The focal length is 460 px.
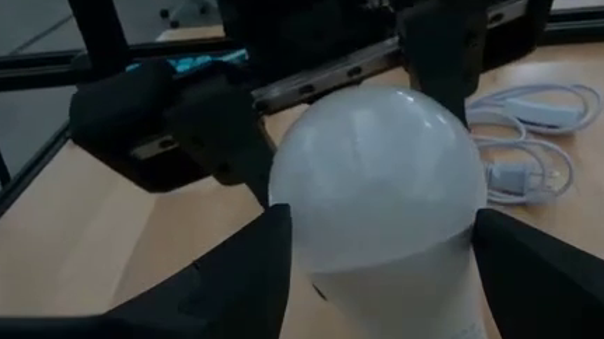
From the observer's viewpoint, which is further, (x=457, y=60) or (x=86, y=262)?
(x=86, y=262)

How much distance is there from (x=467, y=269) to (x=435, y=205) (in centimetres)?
2.5

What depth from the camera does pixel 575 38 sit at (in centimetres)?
49.1

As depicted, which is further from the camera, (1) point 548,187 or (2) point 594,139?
(2) point 594,139

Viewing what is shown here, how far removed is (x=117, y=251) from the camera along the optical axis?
0.316 m

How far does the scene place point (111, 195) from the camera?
0.369 m

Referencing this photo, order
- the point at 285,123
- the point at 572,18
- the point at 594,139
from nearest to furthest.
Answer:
the point at 594,139
the point at 285,123
the point at 572,18

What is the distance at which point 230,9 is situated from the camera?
6.70 inches

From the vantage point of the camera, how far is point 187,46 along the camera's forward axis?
1.851ft

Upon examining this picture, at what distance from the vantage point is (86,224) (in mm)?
343

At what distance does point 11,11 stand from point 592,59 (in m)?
3.909

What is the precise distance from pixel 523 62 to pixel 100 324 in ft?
1.717

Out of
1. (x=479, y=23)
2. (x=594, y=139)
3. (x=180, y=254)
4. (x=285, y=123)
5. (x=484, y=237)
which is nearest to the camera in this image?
(x=484, y=237)

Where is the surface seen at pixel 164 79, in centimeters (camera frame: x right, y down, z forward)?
(-4.9, -3.3, 16.5)

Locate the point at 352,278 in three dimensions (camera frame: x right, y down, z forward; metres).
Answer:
(0.012, 0.026, 0.108)

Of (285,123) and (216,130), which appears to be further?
(285,123)

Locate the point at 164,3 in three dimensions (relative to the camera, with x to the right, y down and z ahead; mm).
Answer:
(-983, -1199, 3293)

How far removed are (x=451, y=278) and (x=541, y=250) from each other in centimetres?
3.6

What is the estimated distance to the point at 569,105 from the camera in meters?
0.389

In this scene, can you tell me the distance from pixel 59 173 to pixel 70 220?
0.249 feet

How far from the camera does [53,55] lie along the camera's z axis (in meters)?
0.591

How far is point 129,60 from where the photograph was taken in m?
0.547

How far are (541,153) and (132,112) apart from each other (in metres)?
0.305
